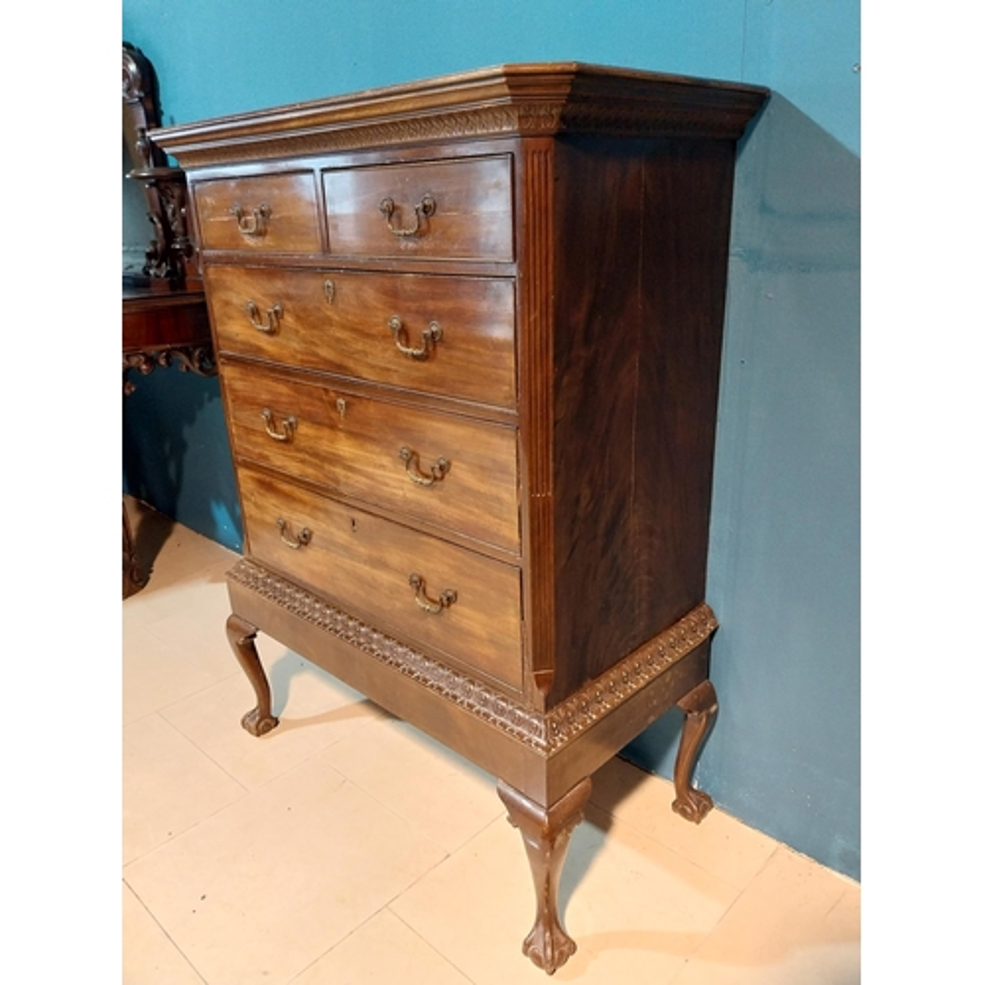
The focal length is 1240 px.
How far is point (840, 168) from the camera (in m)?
2.082
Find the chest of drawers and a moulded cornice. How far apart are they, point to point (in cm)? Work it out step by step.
Chest of drawers: pixel (483, 410), depth ≈ 202.1 cm
Moulded cornice: pixel (477, 111), depth ≈ 183.0 cm
Gap in the image plane ≈ 42.9 cm
Depth gap = 202.1 - 183.0 = 19.1 cm
Straight-line distance = √(gap in the image plane² + depth gap²) = √(42.9² + 19.1²) = 47.0 cm
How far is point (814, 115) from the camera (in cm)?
208.6
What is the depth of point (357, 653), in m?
2.463
